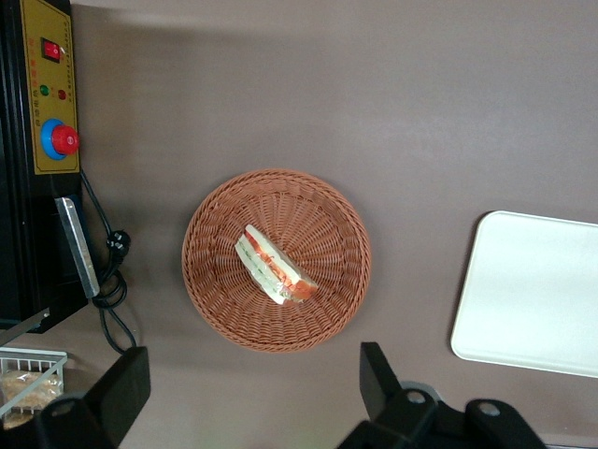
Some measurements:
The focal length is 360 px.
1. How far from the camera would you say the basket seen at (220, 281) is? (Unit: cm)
60.8 centimetres
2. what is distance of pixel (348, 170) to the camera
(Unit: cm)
58.5 centimetres
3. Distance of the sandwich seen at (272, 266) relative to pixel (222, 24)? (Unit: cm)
37.4 centimetres
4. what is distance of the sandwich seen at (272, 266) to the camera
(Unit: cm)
51.7 centimetres
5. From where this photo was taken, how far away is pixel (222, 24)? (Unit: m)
0.549 metres
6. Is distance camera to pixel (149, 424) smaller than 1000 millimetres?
yes
